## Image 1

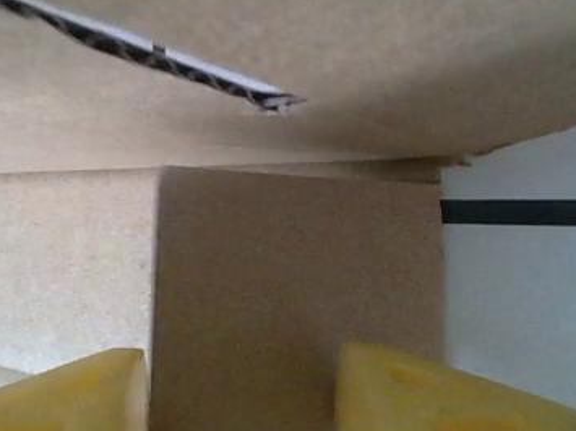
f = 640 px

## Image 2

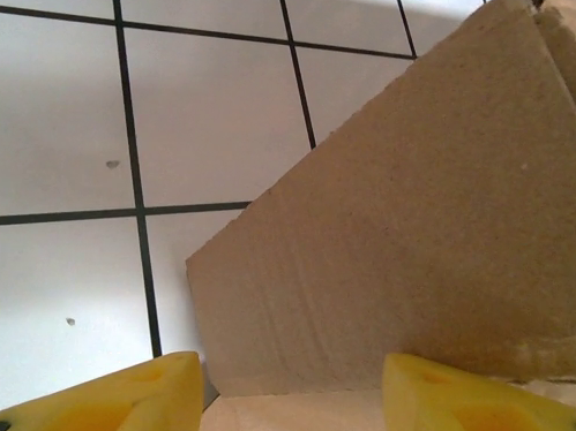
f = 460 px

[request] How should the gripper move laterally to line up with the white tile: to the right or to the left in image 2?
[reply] left
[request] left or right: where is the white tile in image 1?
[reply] right
